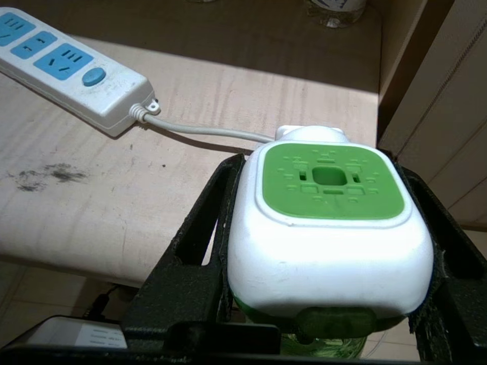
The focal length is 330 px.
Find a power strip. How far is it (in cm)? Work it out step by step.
Location: (37, 55)
Edge pixels: (45, 97), (77, 41)
Size in the image = √((77 - 45)² + (97 - 41)²) = 64 px
Real size ≈ 5.5 cm
Depth = focal length × real size / size in the image = 330 × 5.5 / 64 = 28.4 cm
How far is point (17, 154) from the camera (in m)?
0.26
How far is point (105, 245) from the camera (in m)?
0.24
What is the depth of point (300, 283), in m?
0.07
